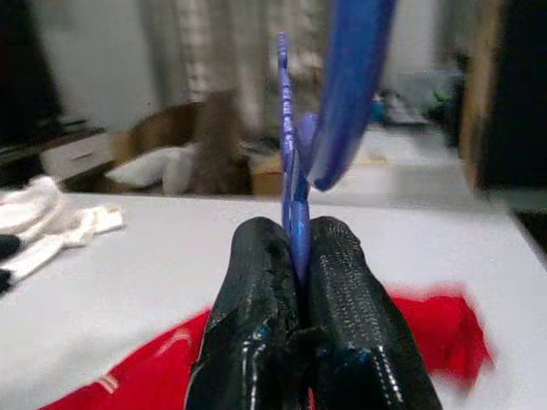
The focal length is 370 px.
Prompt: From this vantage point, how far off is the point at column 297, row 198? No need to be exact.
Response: Roughly 84 mm from the viewpoint.

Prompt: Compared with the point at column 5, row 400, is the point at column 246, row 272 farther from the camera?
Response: No.

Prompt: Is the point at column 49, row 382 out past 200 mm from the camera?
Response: Yes.

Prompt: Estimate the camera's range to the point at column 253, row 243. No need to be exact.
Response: 78 mm.

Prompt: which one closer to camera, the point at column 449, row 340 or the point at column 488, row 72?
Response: The closer one is the point at column 449, row 340.

